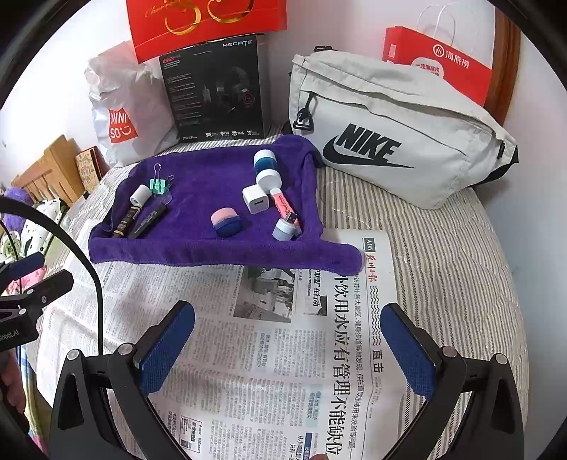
1. With pixel columns counted from the left edge, is the centre column minus the grey Nike bag @ [390, 125]'s column negative or positive?
negative
2. A person stands in front of the camera, facing it. Which of their hands, left or right, is farther from the grey Nike bag @ [390, 125]?
right
